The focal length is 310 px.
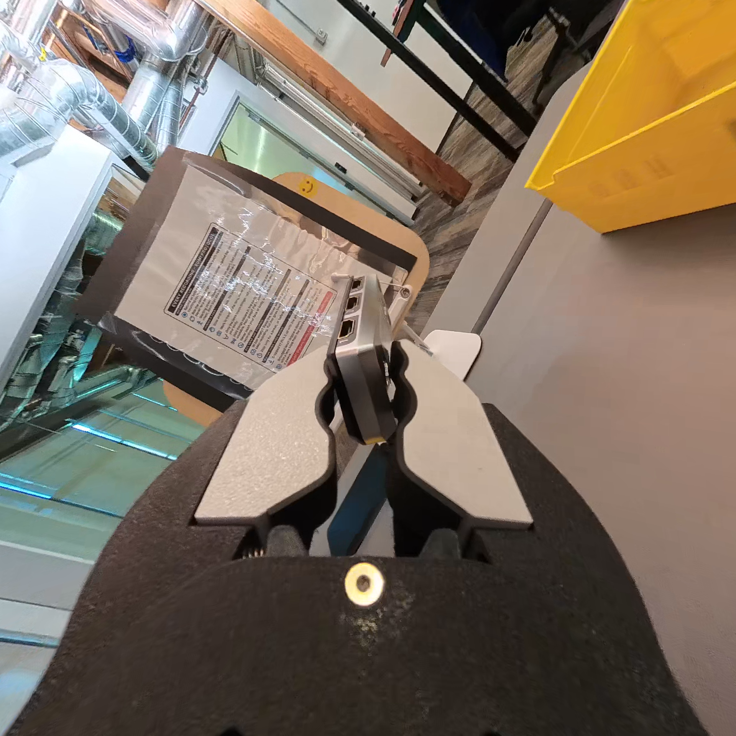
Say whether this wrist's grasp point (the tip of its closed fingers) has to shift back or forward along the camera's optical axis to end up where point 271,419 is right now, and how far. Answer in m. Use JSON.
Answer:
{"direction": "back", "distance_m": 0.057}

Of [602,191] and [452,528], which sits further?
[602,191]

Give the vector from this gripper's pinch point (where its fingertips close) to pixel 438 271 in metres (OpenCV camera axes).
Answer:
(0.594, -0.802, 2.442)

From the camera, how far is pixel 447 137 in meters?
4.71

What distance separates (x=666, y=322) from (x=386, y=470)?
36.9 cm

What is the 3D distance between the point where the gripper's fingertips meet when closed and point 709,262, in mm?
284

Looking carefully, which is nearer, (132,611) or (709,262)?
(132,611)

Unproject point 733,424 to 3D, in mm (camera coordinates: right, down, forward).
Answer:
(216, 34, 183)

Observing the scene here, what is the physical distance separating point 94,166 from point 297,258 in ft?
9.01

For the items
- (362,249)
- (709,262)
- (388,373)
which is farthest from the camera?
(362,249)

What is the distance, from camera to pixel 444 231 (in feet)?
9.45

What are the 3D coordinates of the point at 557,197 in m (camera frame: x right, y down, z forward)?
(0.188, -0.168, 0.306)

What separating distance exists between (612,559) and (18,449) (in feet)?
17.94

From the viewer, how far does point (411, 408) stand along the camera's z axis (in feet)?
0.30

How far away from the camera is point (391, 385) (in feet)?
1.62

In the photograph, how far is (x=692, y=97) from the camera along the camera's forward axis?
314mm

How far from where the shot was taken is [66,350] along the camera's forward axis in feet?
11.21

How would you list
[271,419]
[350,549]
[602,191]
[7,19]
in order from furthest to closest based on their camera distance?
1. [7,19]
2. [350,549]
3. [602,191]
4. [271,419]

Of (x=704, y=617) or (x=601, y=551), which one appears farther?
(x=704, y=617)

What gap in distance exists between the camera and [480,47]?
2.19 m

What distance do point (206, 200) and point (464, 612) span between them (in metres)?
0.46

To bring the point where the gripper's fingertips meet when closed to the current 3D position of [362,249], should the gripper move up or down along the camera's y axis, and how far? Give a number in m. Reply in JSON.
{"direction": "up", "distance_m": 0.137}

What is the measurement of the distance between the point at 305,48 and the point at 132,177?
1645 mm

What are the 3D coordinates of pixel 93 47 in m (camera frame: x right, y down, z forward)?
(-2.355, -2.746, 2.647)

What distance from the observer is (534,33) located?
3.22m

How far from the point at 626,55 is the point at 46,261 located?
10.074 feet

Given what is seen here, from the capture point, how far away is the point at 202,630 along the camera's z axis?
44mm
